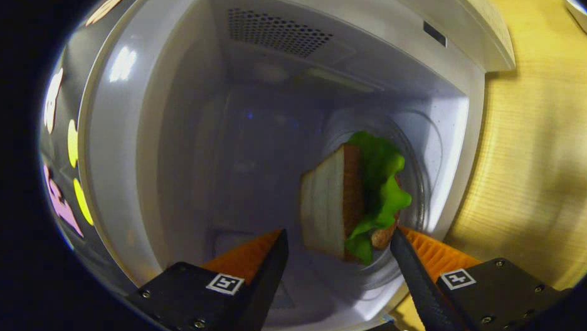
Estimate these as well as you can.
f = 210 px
farthest of the surface at [404, 237] and the surface at [471, 31]: surface at [404, 237]
the surface at [462, 171] z distance from camera (inches): 4
camera range to the surface at [488, 120] (inches): 4
the surface at [375, 4] depth value (inches): 2
